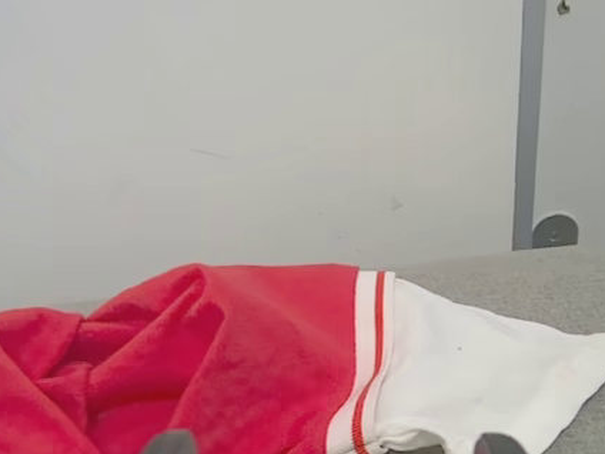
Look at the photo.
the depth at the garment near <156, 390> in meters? Its depth is about 0.251 m.
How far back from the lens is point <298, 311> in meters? 0.287 m from the camera.
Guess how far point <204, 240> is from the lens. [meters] Its depth is about 0.616 m.
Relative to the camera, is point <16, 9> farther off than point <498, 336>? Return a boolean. true
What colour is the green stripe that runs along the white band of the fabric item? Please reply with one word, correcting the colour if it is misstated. Red
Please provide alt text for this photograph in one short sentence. A red and white fabric item with a striped band lies on a grey surface before a pale wall.
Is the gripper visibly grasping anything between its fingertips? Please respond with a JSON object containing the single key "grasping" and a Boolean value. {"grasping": false}
